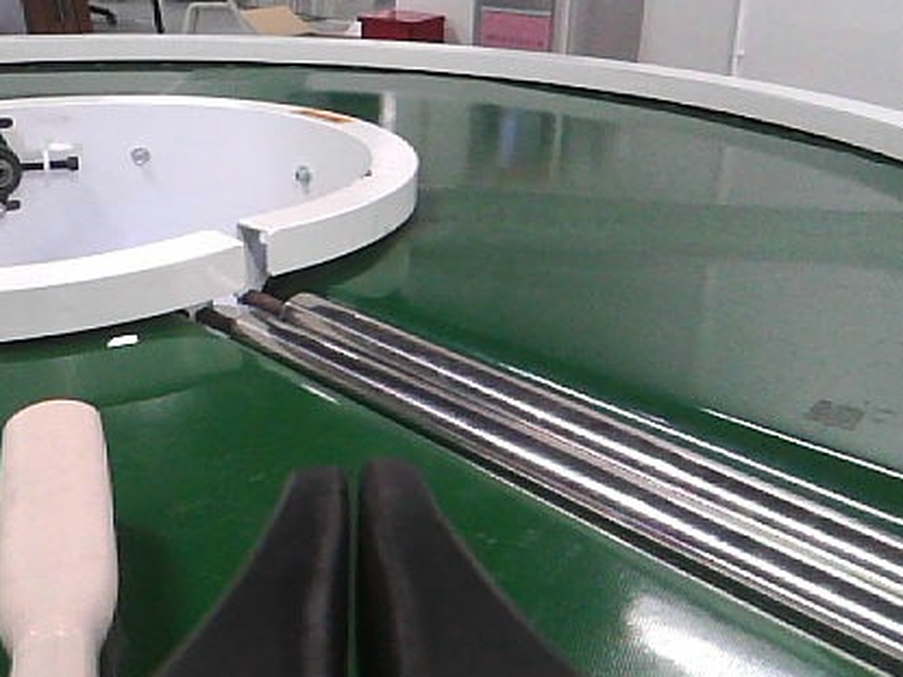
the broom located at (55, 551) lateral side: left
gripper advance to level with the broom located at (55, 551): 7.2 inches
